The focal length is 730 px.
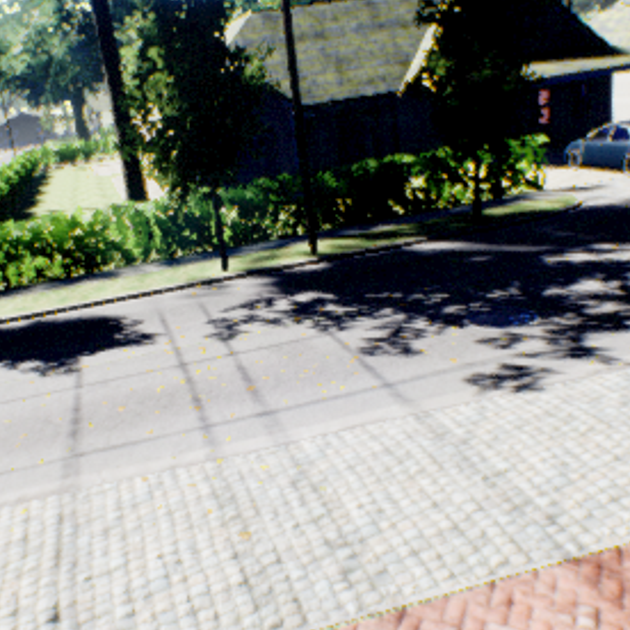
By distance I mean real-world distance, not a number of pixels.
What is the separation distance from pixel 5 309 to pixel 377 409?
11278 millimetres

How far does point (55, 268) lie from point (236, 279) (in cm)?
605

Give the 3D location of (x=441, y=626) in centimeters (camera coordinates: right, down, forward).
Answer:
(98, 250, 599)

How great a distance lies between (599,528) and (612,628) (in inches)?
60.2

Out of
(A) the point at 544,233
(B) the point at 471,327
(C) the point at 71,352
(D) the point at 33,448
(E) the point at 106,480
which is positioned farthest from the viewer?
(A) the point at 544,233

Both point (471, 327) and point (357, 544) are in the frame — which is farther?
point (471, 327)

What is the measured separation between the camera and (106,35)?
69.9ft

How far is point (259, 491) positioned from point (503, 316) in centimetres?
657

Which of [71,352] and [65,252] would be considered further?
[65,252]

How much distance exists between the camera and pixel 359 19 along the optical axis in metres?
34.6

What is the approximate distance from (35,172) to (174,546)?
60.9 metres

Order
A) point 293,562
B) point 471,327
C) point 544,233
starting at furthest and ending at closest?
point 544,233
point 471,327
point 293,562

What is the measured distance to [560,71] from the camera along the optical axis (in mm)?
29722

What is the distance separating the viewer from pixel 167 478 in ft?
28.6

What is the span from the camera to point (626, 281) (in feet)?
46.7

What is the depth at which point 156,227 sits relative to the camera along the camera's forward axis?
829 inches

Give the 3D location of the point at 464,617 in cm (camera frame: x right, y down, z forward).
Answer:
(118, 246, 608)

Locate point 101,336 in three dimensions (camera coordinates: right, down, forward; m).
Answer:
(-4.44, 0.45, 14.61)

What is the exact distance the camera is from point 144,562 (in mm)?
7109

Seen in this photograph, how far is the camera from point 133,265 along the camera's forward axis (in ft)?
66.8

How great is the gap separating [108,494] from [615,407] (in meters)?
6.24

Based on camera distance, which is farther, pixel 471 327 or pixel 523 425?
pixel 471 327

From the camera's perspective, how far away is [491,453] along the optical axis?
8527 mm
